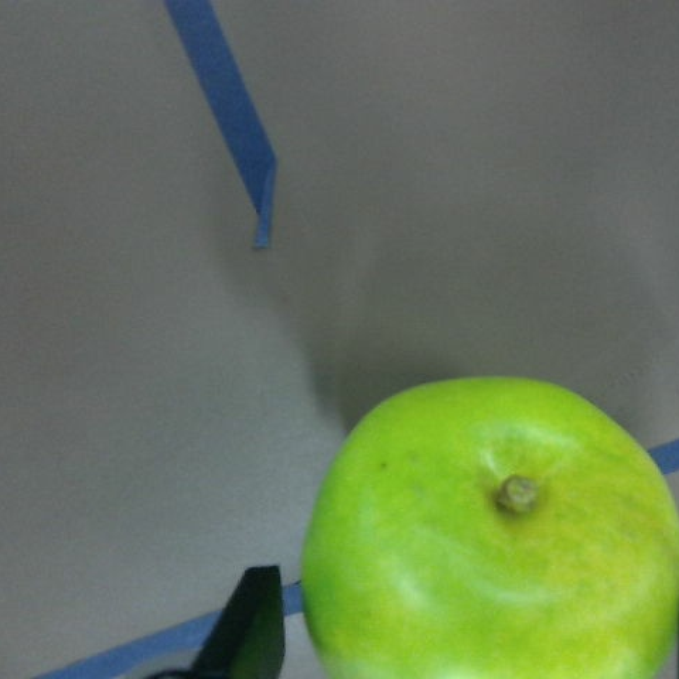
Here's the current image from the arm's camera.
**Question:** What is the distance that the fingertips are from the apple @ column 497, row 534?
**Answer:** 32 mm.

